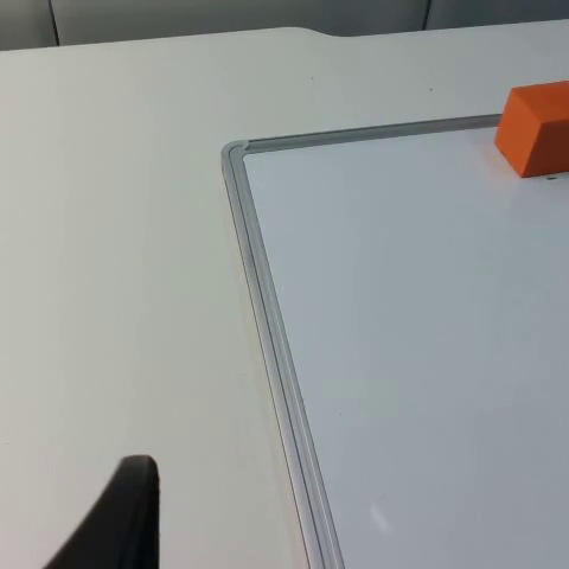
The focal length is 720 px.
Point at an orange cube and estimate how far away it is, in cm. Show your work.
Location: (534, 129)
Endpoints: (532, 85), (532, 176)
Size in the image = 176 − 85 = 91 px
Actual size ≈ 6.8 cm
Distance from the camera = focal length × actual size / size in the image = 720 × 6.8 / 91 = 53.8 cm
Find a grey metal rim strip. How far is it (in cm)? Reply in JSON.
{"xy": [314, 516], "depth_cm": 39.7}
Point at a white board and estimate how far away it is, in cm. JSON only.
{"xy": [420, 260], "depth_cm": 51.7}
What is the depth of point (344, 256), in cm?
52.3
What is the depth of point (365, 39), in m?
0.732
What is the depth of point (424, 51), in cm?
71.3
